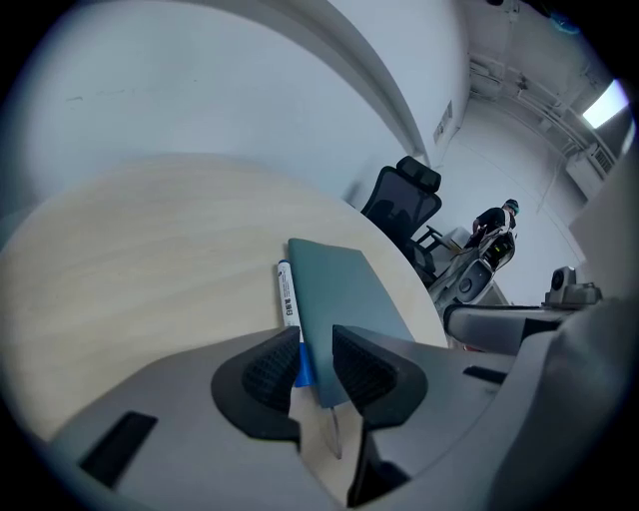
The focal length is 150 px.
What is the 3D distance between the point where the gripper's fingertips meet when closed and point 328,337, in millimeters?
54

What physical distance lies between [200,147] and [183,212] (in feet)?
1.936

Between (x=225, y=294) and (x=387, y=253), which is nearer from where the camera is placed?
(x=225, y=294)

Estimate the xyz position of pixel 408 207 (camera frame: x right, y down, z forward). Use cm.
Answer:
(79.7, -41.2, 119.1)

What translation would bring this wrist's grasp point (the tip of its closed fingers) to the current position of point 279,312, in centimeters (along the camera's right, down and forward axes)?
(-5.5, 1.6, 5.6)

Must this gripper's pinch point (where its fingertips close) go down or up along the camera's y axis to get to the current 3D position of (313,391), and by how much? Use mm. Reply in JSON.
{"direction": "down", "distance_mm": 71}

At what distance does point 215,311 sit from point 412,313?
0.317m

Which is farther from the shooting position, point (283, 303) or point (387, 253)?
point (387, 253)

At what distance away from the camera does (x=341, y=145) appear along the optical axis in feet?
3.378

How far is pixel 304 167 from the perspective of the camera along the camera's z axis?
978 millimetres

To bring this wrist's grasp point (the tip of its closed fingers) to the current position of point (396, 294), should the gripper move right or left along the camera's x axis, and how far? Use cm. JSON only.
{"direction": "right", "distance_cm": 14.8}

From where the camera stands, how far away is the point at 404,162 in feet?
3.661

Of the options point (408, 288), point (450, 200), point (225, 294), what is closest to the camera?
point (225, 294)

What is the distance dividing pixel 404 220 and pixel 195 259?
144.6 centimetres

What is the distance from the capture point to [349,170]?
128.2 centimetres

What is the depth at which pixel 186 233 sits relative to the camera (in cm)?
19.8

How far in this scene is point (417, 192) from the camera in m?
1.130

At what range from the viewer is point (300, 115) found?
69.2 centimetres

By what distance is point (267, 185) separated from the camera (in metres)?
0.486

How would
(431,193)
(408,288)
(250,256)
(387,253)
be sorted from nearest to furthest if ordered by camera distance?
(250,256) < (408,288) < (387,253) < (431,193)

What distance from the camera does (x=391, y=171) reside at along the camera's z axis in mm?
1189

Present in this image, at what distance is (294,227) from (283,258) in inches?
4.39

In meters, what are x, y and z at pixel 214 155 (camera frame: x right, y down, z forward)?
(-0.527, -0.496, 0.587)

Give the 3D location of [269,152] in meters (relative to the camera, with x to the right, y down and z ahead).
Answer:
(-0.290, -0.590, 0.756)

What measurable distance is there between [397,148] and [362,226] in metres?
1.711

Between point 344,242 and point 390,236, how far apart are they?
113.5 centimetres

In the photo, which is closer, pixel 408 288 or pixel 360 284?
pixel 360 284
